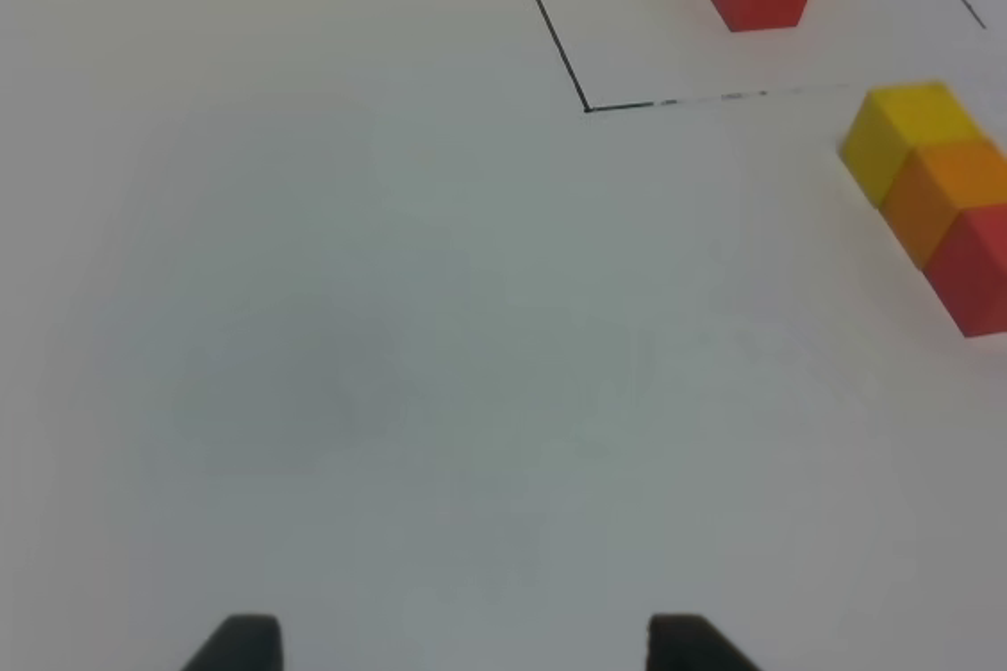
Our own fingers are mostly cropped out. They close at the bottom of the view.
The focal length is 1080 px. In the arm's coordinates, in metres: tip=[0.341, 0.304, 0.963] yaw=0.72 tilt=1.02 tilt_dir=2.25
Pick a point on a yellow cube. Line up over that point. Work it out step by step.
Yellow cube: at (902, 118)
Going straight down, the gripper lands: below the image
Offset right in the image ~ 0.220 m
Offset up in the image ~ 0.335 m
Image right, in the arm's axes = (cos(yaw), sin(yaw)) = (cos(0.72), sin(0.72)) = (0.752, 0.659)
Image up, in the arm's axes = (-sin(yaw), cos(yaw)) = (-0.659, 0.752)
Move = offset right * image right + offset up * image up = 0.220 * (0.752, 0.659) + 0.335 * (-0.659, 0.752) = (-0.055, 0.397) m
New position = tip + move = (0.341, 0.304) + (-0.055, 0.397) = (0.286, 0.701) m
Distance to move = sqrt((-0.055)**2 + 0.397**2) = 0.401 m
Lined up already (within 0.02 m)? 0.401 >= 0.02, so no
